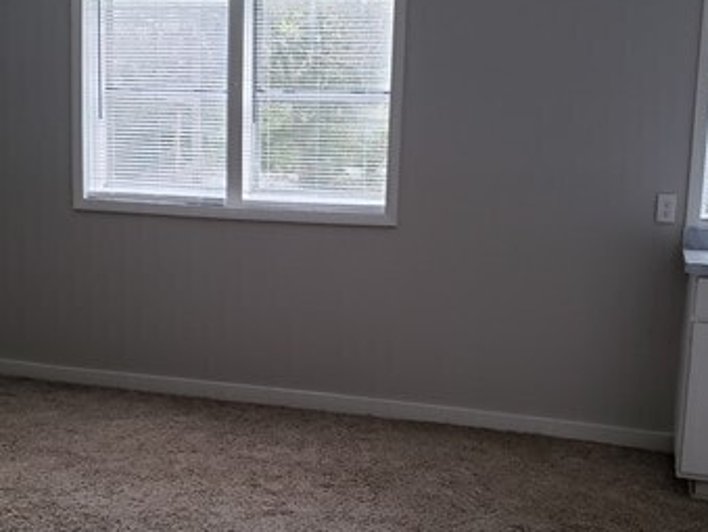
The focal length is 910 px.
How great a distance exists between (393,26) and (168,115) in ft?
3.87

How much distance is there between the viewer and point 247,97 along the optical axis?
14.0ft

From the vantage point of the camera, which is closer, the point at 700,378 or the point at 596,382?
the point at 700,378

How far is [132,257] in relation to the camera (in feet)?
14.9

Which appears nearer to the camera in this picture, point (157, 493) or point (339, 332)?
point (157, 493)

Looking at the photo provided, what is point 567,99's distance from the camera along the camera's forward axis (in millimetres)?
3886

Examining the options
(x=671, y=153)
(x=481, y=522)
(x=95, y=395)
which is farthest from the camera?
(x=95, y=395)

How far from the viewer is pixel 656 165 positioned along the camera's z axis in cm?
380

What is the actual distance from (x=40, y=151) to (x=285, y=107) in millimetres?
1316

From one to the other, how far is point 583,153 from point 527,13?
63 centimetres

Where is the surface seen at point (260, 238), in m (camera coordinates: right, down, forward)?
(-0.45, -0.13, 4.33)

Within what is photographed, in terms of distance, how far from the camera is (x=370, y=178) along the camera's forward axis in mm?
4188

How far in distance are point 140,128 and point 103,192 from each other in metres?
0.38

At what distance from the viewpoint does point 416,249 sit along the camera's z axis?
4128 mm

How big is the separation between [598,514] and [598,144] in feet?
5.08

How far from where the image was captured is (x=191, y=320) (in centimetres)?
448

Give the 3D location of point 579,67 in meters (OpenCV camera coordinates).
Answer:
(0.94, -0.82, 3.86)

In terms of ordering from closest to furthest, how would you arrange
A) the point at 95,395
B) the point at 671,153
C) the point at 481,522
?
the point at 481,522 < the point at 671,153 < the point at 95,395

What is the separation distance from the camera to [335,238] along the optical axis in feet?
13.9

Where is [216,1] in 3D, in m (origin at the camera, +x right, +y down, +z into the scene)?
(-0.65, -1.24, 4.30)

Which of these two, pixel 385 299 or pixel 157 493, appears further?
pixel 385 299

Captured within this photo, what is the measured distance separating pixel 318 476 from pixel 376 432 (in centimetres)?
59

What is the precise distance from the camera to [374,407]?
14.0 ft
